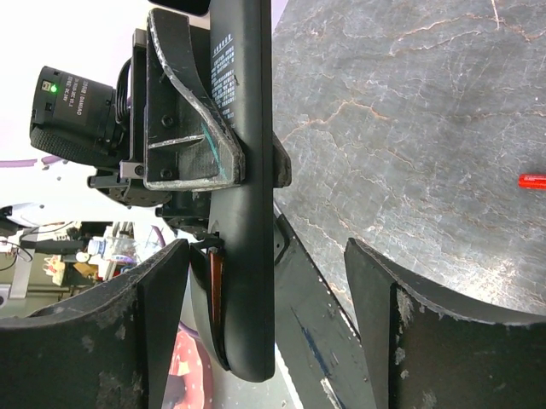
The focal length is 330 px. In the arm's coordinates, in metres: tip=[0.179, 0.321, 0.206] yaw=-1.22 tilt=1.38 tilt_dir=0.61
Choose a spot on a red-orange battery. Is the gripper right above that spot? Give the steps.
Red-orange battery: at (527, 181)
Spot straight below the gripper: (266, 245)
Error right in the picture ≈ 0.057 m
Error up in the picture ≈ 0.060 m
Picture right, in the arm's axes = (cos(yaw), sin(yaw)) = (cos(-1.22), sin(-1.22)) = (0.344, -0.939)
Picture up, in the arm's axes = (-sin(yaw), cos(yaw)) = (0.939, 0.344)
Move = error right × picture right + error up × picture up = 0.057 × (0.344, -0.939) + 0.060 × (0.939, 0.344) = (0.076, -0.033) m
Goal = tip + move = (0.179, 0.321) + (0.076, -0.033) = (0.255, 0.288) m
Distance to move = √(0.076² + (-0.033)²) = 0.083 m
Lined up (within 0.02 m)? 0.083 ≥ 0.02, so no
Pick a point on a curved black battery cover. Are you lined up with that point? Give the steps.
Curved black battery cover: at (241, 209)
Spot straight below the gripper: (266, 245)
Error right in the picture ≈ 0.006 m (measured in the arm's xy plane; from this camera angle, the point appears left of the landing spot)
Error up in the picture ≈ 0.012 m
Picture right, in the arm's axes = (cos(yaw), sin(yaw)) = (cos(-1.22), sin(-1.22)) = (0.344, -0.939)
Picture up, in the arm's axes = (-sin(yaw), cos(yaw)) = (0.939, 0.344)
Move = error right × picture right + error up × picture up = 0.006 × (0.344, -0.939) + 0.012 × (0.939, 0.344) = (0.013, -0.002) m
Goal = tip + move = (0.179, 0.321) + (0.013, -0.002) = (0.192, 0.319) m
Distance to move = √(0.013² + (-0.002)²) = 0.013 m
Lined up (within 0.02 m)? 0.013 < 0.02, so yes
